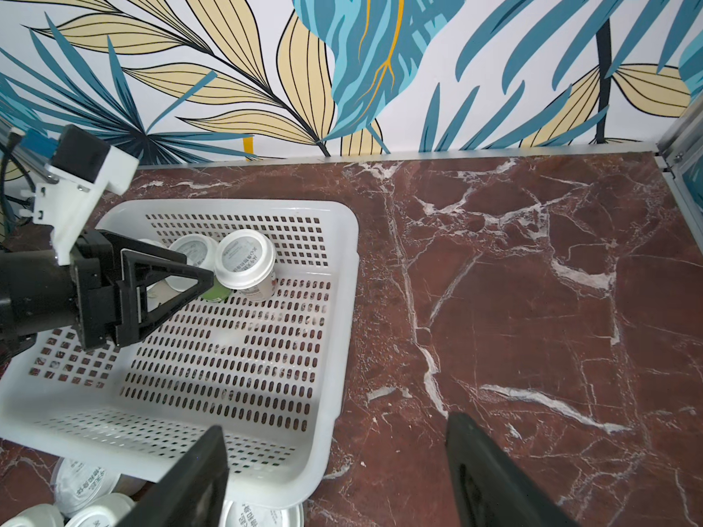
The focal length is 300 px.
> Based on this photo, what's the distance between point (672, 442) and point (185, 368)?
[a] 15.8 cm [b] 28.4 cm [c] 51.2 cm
[c] 51.2 cm
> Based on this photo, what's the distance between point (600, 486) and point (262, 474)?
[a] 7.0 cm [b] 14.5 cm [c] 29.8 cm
[c] 29.8 cm
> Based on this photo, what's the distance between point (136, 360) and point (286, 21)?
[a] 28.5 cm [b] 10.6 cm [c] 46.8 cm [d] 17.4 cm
[c] 46.8 cm
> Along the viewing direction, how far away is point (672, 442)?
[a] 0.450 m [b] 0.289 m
[b] 0.289 m
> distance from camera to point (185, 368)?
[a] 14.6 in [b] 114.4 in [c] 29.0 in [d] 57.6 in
[a] 14.6 in
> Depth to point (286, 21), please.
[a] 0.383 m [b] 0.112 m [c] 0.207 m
[a] 0.383 m
